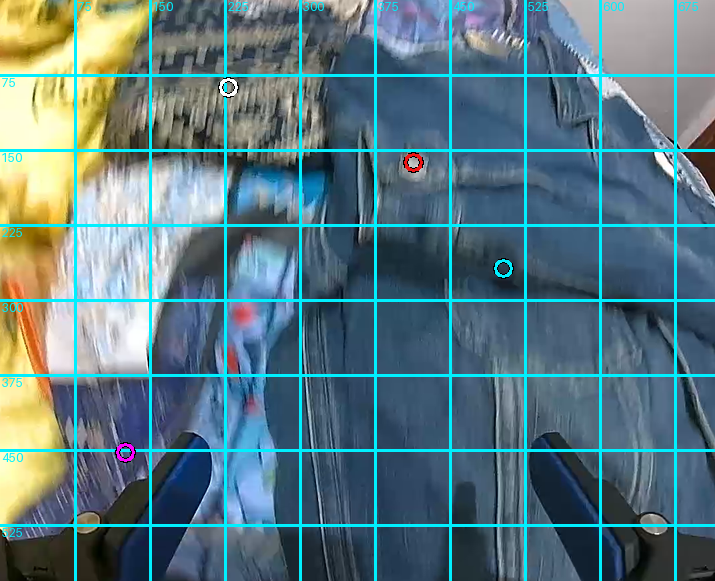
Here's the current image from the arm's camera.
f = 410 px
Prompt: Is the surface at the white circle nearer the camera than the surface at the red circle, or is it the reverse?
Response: the surface at the red circle

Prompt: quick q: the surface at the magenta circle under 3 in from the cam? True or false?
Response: false

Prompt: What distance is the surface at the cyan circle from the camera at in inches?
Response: 8.2 in

